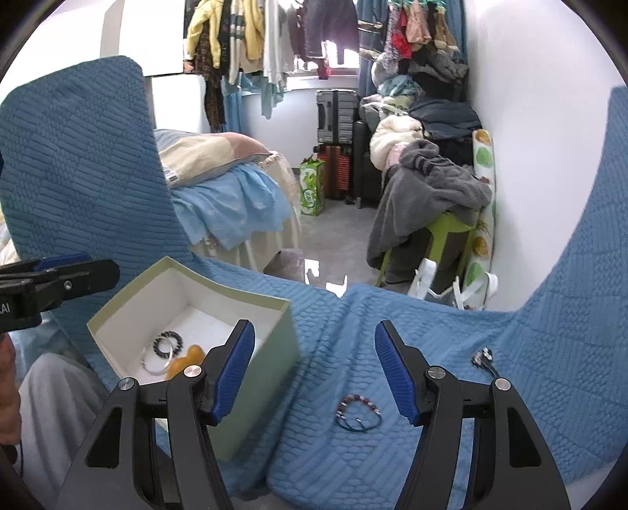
the spot at 119,293 depth from viewpoint (m): 0.27
nearer the camera, the spot at 299,79 or the spot at 300,186: spot at 300,186
the spot at 294,376 camera range (m): 0.28
real distance the spot at 299,79 to the spot at 119,293 (m): 2.27
the spot at 333,93 camera range (m): 1.32
which farther the spot at 203,180 vs the spot at 263,89: spot at 263,89
est. distance the spot at 203,180 to the spot at 294,376 (m): 0.52
the spot at 263,89 ↔ the spot at 333,93 distance (m): 0.56
